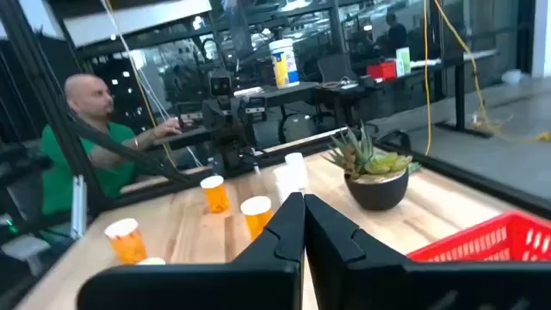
### If you kept only the pixel columns with index below width / 2, would the white cap at column 119, row 229 still be visible?
A) yes
B) no
A)

### Imagine arms parked at each side of the frame. Which arm, left or right, would need to stretch more to reach the basket at column 511, row 237?
A) right
B) left
B)

### Would the NumPy slice img[:, :img.shape[1] // 2] include the white cap at column 119, row 229?
A) yes
B) no
A)

